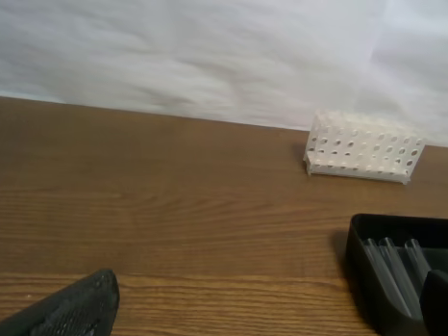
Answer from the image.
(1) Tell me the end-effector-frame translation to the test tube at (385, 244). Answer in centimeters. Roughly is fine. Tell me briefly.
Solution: It's 13 cm right, 17 cm down and 23 cm forward.
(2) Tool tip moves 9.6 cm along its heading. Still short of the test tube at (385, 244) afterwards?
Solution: yes
